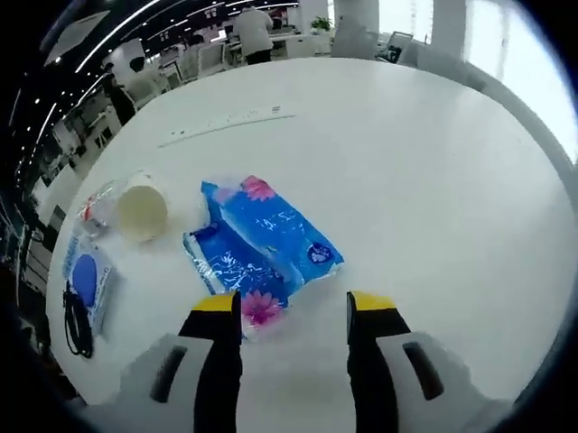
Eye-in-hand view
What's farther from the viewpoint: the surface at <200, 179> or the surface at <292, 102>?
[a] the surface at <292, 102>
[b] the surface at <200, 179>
a
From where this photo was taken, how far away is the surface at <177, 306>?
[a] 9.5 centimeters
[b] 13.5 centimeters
b
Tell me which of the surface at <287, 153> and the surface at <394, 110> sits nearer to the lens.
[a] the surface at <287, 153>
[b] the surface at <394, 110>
a
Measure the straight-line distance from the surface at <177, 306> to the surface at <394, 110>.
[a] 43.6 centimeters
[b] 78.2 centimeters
a
